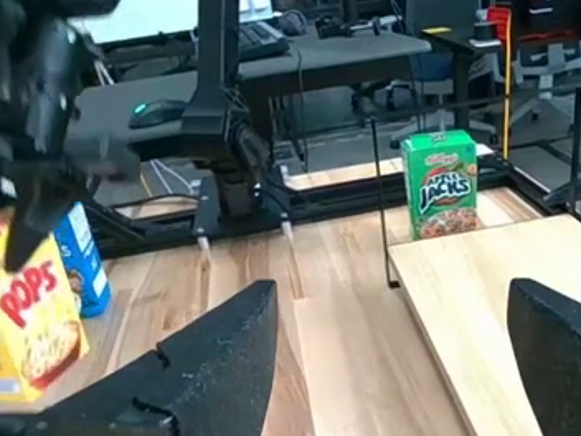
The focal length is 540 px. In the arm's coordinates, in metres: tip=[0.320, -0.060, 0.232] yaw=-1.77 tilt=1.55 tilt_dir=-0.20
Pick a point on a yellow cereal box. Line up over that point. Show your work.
Yellow cereal box: pixel (14, 309)
Spot straight below the gripper: below the image
Error right in the image ≈ -0.275 m
Error up in the image ≈ 0.245 m
Image right, in the arm's axes = (cos(yaw), sin(yaw)) = (cos(-1.77), sin(-1.77)) = (-0.198, -0.980)
Image up, in the arm's axes = (-sin(yaw), cos(yaw)) = (0.980, -0.198)
Move = error right × image right + error up × image up = -0.275 × (-0.198, -0.980) + 0.245 × (0.980, -0.198) = (0.295, 0.221) m
Goal = tip + move = (0.320, -0.060) + (0.295, 0.221) = (0.615, 0.161) m
Length of the move = √(0.295² + 0.221²) = 0.369 m
Already lined up (within 0.02 m)? 0.369 ≥ 0.02, so no
